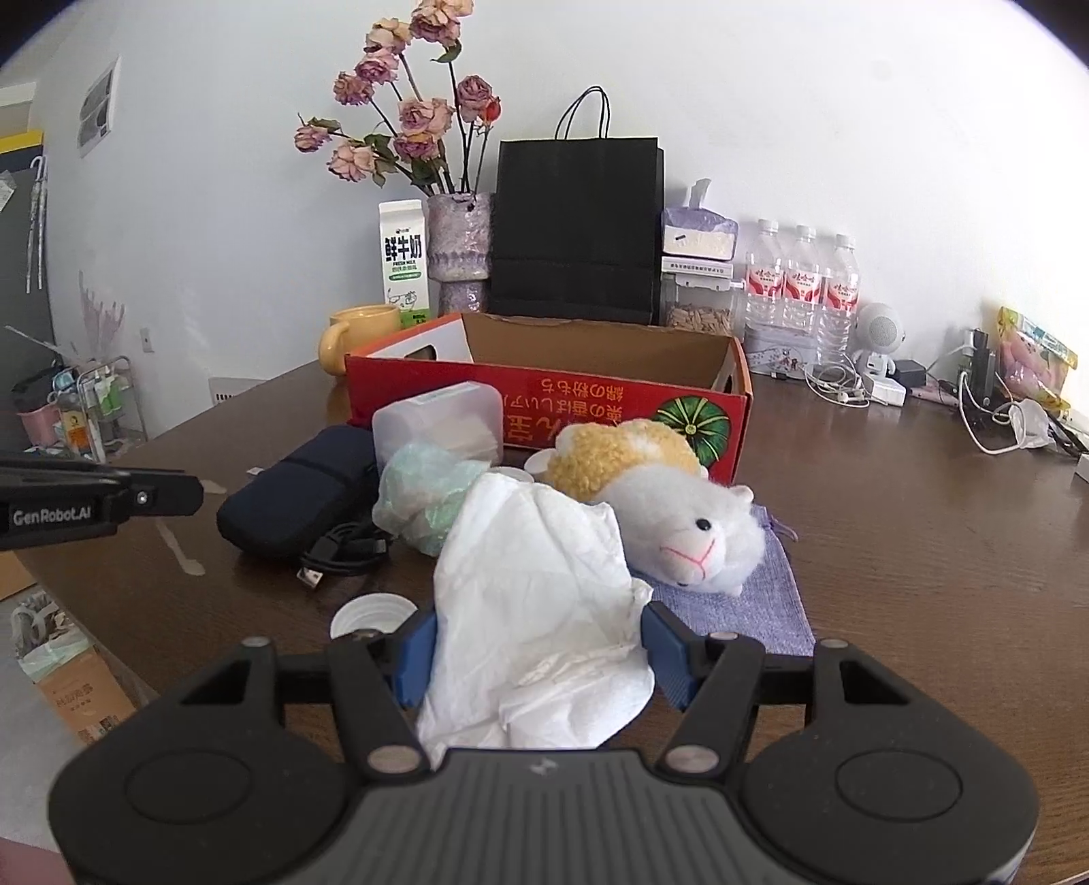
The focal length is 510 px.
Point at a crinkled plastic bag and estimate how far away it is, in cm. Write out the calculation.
Position in the image: (425, 483)
Edge pixels: (397, 536), (446, 451)
Span in the image = √((446 - 397)² + (536 - 451)²) = 98 px
Actual span ≈ 5.1 cm
Depth = focal length × actual span / span in the image = 510 × 5.1 / 98 = 26.5 cm
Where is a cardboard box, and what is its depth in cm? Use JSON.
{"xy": [557, 373], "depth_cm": 34.5}
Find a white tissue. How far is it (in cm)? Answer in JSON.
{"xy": [538, 603], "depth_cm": 13.7}
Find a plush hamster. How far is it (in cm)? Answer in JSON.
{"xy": [689, 533], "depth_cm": 19.9}
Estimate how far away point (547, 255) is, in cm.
69.6
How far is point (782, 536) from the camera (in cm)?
29.7
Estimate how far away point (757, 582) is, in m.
0.247
